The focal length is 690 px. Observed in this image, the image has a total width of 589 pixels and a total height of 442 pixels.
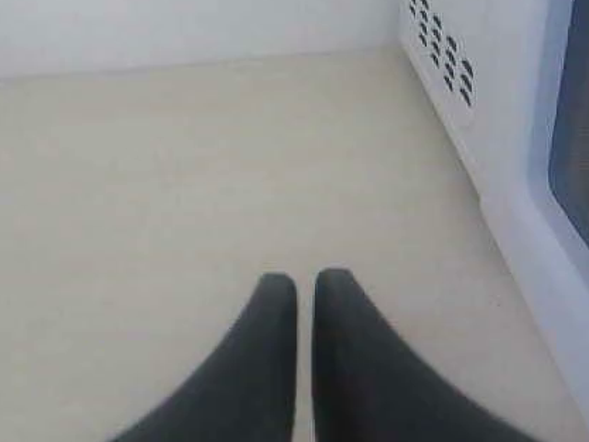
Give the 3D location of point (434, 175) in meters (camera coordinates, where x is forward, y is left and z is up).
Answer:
(0.496, -0.100, 0.032)

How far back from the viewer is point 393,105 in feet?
1.915

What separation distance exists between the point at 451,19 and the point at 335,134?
0.128m

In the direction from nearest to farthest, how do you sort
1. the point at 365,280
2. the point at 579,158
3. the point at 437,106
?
the point at 579,158, the point at 365,280, the point at 437,106

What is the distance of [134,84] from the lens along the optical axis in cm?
63.2

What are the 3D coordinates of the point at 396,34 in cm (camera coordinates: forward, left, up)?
(65.3, -9.7, 17.8)

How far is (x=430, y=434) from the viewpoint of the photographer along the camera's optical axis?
0.225ft

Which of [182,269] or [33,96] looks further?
[33,96]

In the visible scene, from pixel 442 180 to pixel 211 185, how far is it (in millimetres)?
165

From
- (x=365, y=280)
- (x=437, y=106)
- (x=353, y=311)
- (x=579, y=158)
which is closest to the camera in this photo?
(x=353, y=311)

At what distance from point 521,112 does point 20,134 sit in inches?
15.72

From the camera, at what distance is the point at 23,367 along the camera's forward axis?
368 mm

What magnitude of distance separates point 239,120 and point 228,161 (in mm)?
62

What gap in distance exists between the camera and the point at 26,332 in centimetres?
38.8

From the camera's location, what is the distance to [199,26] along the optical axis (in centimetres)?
62.5

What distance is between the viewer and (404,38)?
64.0 centimetres

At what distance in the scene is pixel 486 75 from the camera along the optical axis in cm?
40.2

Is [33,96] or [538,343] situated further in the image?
[33,96]

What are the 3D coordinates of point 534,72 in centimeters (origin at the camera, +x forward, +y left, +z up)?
(32.0, -11.2, 6.9)

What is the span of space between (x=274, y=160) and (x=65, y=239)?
0.158 m

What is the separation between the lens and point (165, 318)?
39.2cm

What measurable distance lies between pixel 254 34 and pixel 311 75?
6.6cm
